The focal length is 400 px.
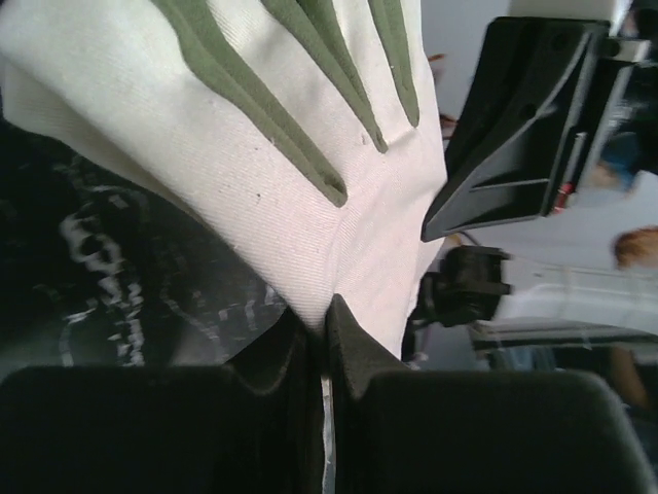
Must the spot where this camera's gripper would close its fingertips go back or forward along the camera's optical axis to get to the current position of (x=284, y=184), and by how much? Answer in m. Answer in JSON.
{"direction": "back", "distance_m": 0.031}

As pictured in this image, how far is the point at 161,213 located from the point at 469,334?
0.700 m

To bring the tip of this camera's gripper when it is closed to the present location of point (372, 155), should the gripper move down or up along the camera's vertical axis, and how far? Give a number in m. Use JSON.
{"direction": "up", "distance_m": 0.058}

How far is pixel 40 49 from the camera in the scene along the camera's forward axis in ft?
0.276

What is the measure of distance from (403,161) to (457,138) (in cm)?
5.8

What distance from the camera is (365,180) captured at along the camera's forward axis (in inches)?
6.54

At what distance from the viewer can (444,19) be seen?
654 mm

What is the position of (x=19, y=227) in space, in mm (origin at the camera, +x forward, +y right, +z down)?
(216, -164, -12)

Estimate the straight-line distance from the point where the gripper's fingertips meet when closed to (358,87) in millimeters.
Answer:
84

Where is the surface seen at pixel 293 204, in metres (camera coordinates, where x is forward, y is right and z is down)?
(0.121, -0.008, -0.014)

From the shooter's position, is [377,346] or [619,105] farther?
[619,105]

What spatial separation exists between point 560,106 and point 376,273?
130 millimetres

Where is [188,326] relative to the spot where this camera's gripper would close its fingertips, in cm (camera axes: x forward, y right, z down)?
(14.3, -9.6, 3.7)

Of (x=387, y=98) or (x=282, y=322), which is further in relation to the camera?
(x=387, y=98)

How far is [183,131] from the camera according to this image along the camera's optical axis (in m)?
0.098

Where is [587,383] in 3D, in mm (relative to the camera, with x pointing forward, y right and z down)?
(34, 23, 11)

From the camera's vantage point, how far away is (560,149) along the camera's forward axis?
0.217 m

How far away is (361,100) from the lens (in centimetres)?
16.0

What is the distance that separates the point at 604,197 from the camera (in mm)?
626

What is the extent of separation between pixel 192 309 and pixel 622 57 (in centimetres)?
29.5

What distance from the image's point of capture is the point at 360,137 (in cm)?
16.1

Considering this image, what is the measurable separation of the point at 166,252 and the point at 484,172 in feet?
0.708

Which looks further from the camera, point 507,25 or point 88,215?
point 88,215

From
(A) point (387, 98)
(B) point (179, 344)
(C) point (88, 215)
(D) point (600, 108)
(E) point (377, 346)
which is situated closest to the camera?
(E) point (377, 346)

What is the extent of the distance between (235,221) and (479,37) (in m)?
0.692

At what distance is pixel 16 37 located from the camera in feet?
0.272

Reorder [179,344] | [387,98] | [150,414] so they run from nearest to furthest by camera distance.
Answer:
[150,414]
[387,98]
[179,344]
